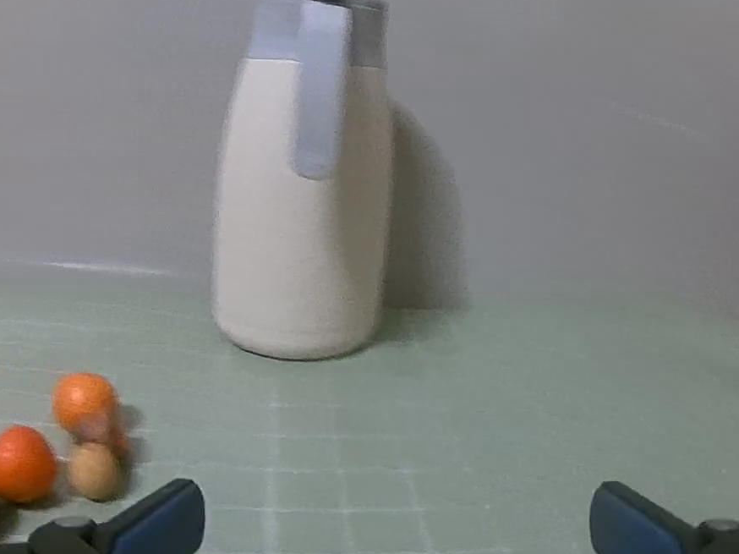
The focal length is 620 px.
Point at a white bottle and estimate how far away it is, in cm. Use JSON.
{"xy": [304, 162], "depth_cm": 34.2}
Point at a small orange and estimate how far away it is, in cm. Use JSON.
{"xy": [18, 468], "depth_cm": 24.7}
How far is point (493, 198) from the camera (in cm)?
55.2
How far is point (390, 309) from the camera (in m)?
0.55
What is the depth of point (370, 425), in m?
0.38
